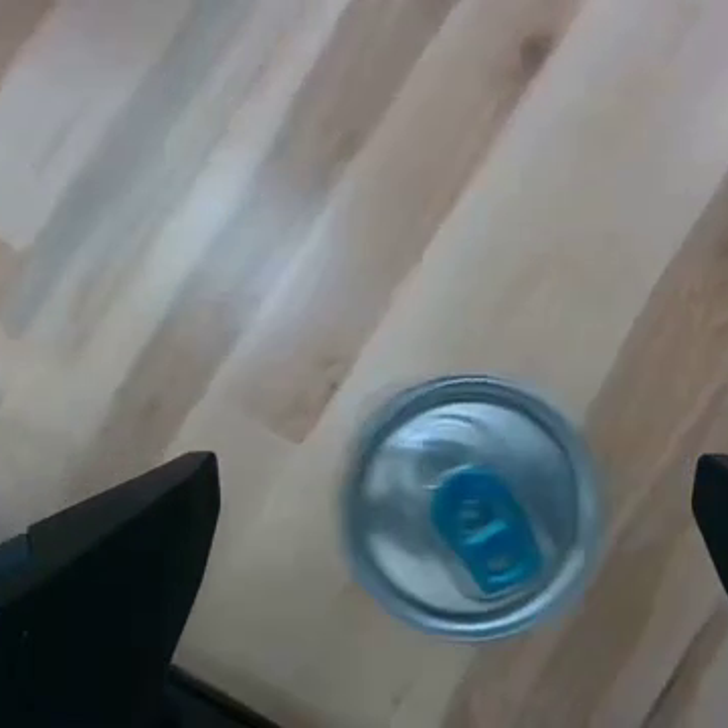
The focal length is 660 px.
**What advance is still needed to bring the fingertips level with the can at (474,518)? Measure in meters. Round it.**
Approx. 0.01 metres.

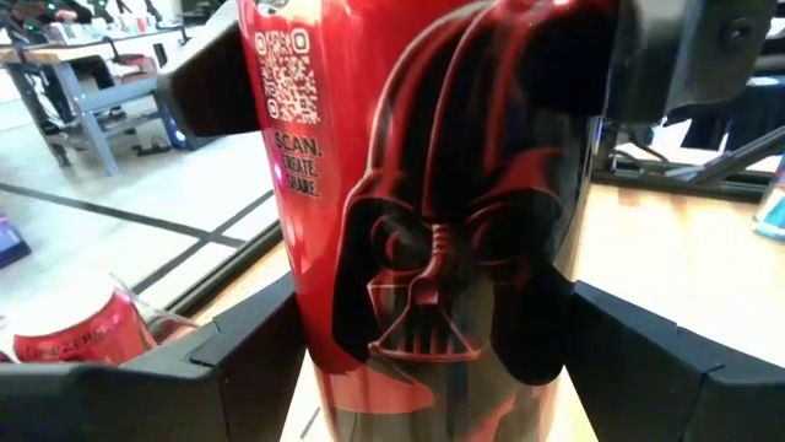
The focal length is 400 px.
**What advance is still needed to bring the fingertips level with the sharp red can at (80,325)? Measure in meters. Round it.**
Approx. 0.11 metres.

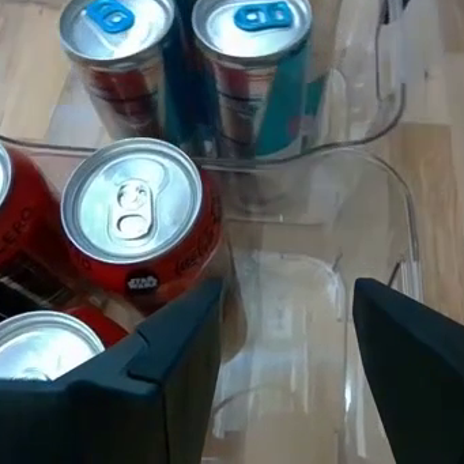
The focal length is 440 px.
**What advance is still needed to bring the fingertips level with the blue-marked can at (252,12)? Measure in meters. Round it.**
Approx. 0.11 metres.

